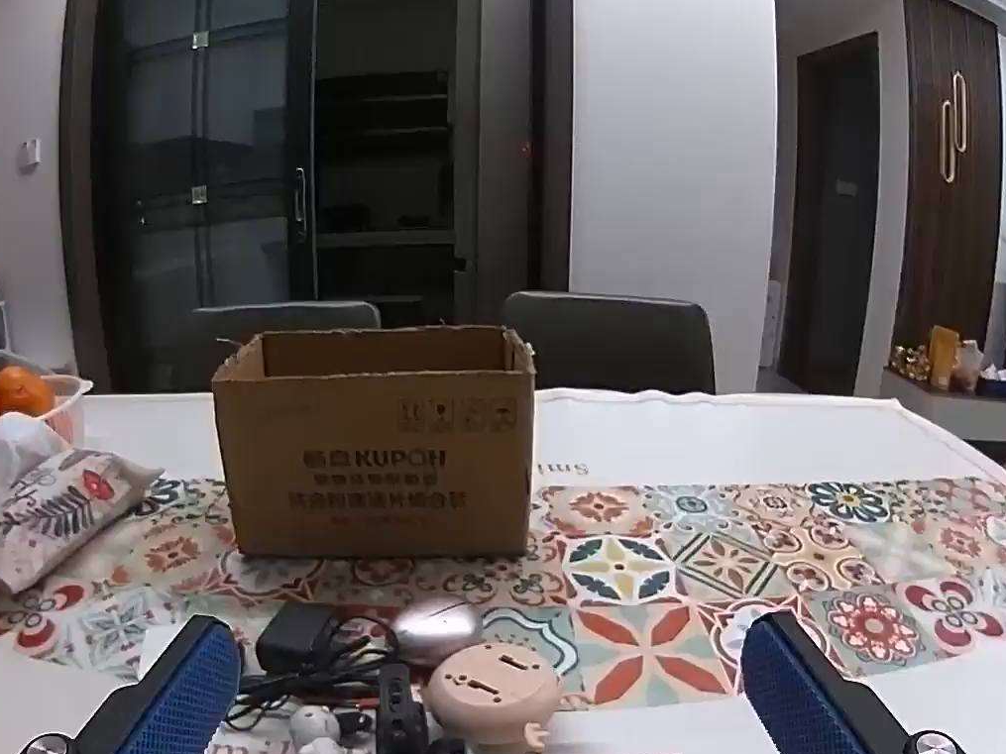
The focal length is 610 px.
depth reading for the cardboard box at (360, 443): 0.42 m
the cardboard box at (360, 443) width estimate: 0.23 m
